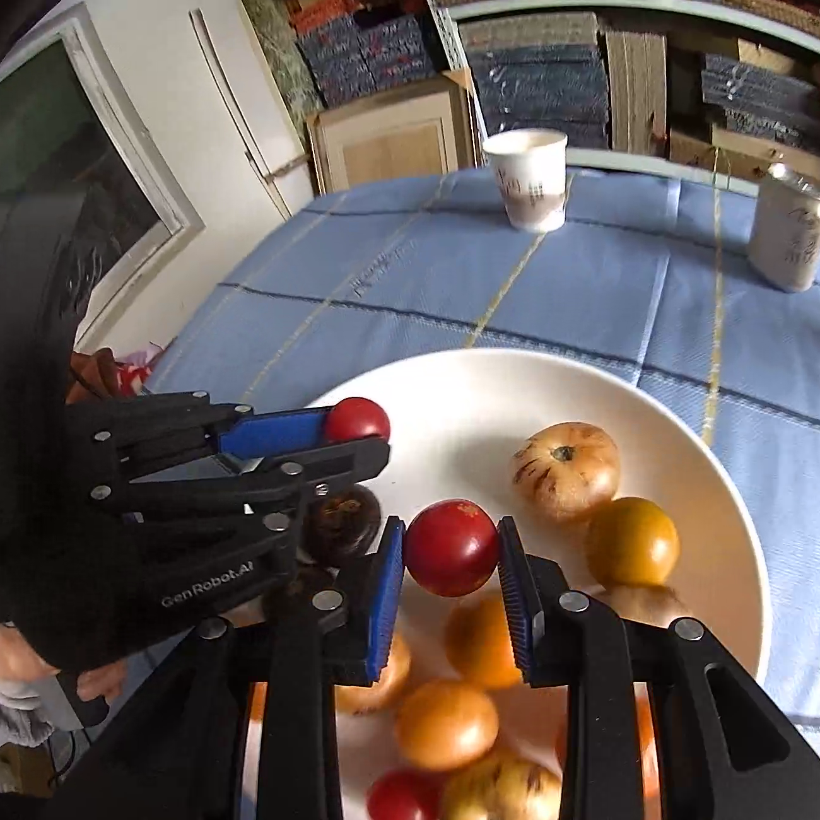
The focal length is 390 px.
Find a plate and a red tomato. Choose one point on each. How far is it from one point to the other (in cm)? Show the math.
Plate: at (462, 411), depth ≈ 19.9 cm
Red tomato: at (451, 542), depth ≈ 11.0 cm
Offset in the image plane ≈ 4.2 cm
Depth offset = 19.9 - 11.0 = 8.9 cm
Total distance = √(offset in the image plane² + depth offset²) = √(4.2² + 8.9²) = 9.8 cm
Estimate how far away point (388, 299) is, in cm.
30.2
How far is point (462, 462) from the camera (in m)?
0.194
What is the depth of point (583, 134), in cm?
84.1
